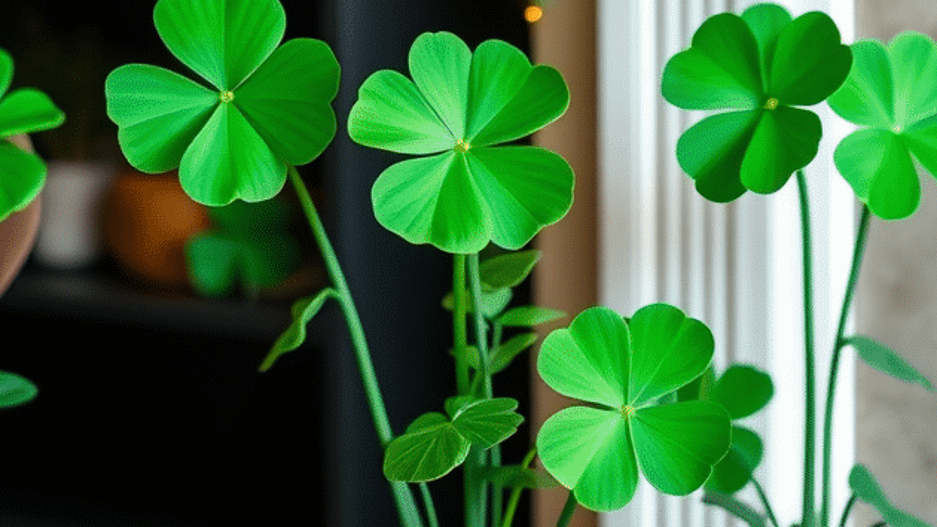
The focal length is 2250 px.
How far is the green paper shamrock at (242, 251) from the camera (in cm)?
265.2
